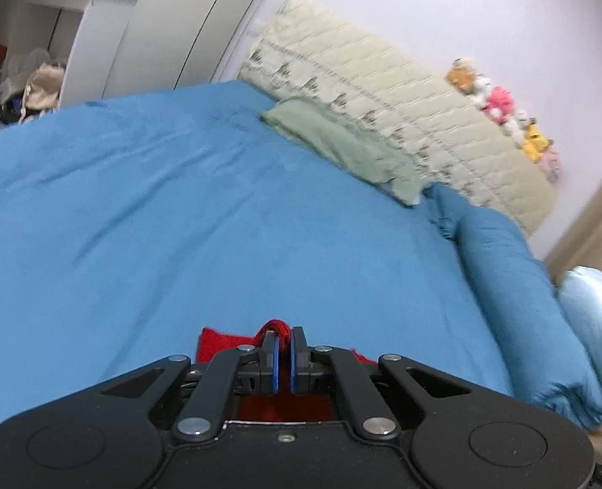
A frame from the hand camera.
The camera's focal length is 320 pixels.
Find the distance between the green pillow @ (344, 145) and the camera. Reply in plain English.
1164 mm, roughly.
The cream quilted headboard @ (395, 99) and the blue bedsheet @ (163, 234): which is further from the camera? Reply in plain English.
I'd go with the cream quilted headboard.
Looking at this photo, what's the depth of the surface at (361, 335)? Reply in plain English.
Close to 462 mm.
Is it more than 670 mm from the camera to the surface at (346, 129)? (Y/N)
Y.
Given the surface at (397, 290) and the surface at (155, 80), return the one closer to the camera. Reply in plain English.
That's the surface at (397, 290).
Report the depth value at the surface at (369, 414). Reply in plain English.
Depth: 63 mm.
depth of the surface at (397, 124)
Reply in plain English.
1458 mm, roughly.
